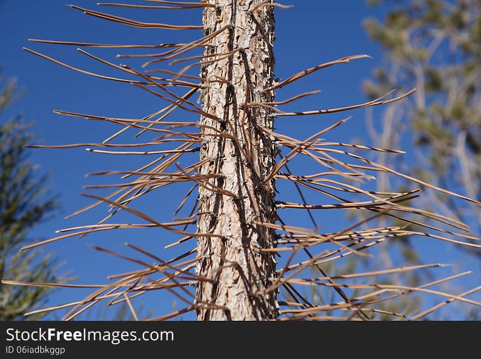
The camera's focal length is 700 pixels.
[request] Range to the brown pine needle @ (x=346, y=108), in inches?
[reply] About 17.4 in from the camera.
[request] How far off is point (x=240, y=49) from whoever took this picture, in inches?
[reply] Depth: 17.1 in.
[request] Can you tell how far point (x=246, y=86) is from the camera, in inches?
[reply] Around 17.4 in.
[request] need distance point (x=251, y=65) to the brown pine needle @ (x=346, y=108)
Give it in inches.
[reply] Roughly 2.6 in.
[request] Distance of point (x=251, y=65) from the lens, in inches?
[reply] About 17.6 in.
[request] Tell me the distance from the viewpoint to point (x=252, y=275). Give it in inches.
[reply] Roughly 15.9 in from the viewpoint.
